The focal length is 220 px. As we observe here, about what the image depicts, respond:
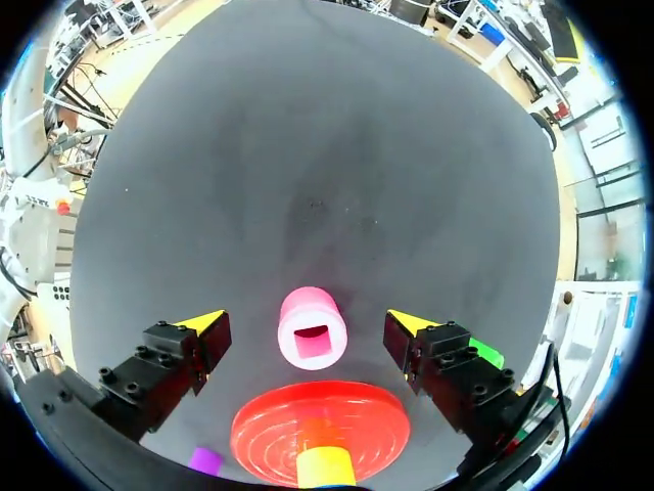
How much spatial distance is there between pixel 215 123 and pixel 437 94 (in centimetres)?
22.8

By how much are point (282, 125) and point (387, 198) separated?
10.2cm

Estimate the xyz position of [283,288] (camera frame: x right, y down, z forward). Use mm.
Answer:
(-22, 35, 148)

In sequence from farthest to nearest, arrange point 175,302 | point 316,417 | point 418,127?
point 418,127 > point 175,302 > point 316,417

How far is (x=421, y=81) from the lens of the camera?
0.551 feet

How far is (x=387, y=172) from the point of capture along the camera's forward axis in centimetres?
15.8

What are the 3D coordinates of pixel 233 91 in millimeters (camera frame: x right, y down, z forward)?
(-76, -137, 157)

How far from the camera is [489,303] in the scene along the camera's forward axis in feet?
0.51

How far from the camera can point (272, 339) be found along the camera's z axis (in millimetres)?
145

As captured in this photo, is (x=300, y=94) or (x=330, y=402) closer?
(x=330, y=402)

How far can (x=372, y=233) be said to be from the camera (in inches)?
6.06

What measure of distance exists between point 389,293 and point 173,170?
20.3cm

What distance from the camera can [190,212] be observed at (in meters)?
0.15

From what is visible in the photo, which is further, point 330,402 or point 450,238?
point 450,238

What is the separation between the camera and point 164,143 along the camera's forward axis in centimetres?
15.1

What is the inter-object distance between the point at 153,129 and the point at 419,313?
0.978ft

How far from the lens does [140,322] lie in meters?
0.14

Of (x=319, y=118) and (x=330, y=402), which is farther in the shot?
(x=319, y=118)

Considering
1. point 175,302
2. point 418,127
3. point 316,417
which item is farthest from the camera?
point 418,127

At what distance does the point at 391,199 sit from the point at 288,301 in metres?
0.10

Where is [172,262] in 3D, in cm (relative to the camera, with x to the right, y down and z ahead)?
(-11.3, 1.9, 14.5)

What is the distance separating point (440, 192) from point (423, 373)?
0.493 ft

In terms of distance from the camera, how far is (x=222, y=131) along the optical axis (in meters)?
0.15
